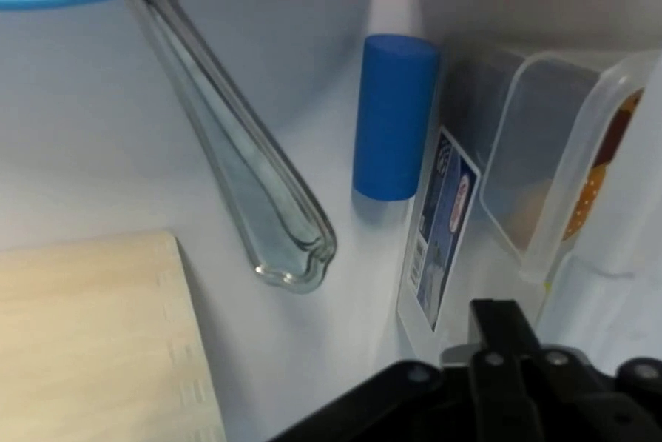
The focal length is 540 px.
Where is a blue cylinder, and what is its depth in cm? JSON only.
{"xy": [397, 119], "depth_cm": 22.0}
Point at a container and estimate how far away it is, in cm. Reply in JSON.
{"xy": [545, 149], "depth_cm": 16.7}
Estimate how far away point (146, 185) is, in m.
0.218
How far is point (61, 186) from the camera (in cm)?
20.5
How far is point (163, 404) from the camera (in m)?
0.157
